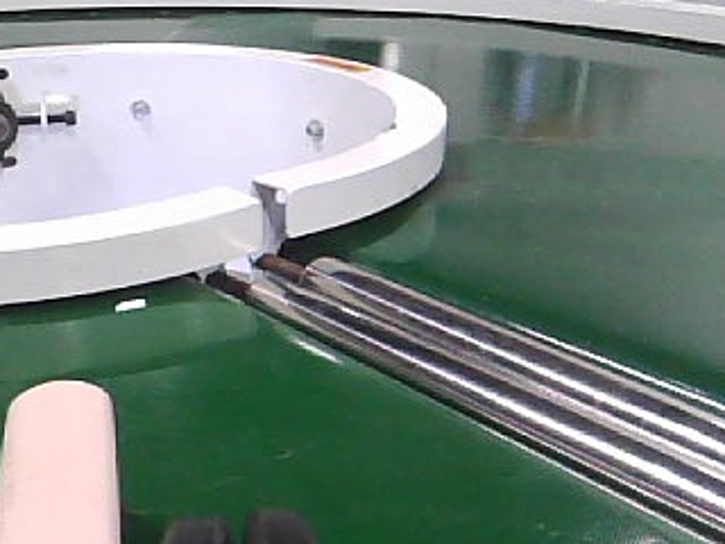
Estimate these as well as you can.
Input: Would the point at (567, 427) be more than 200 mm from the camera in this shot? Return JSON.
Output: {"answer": true}
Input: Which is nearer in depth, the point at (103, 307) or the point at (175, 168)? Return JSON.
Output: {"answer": "point at (103, 307)"}
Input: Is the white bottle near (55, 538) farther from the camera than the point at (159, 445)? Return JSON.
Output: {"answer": false}
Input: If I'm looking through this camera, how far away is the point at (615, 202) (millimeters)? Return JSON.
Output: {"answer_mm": 806}
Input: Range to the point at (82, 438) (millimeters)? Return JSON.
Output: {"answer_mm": 364}
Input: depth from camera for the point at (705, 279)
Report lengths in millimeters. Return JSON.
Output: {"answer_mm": 674}
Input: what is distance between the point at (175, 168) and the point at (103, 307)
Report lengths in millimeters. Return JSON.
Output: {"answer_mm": 531}
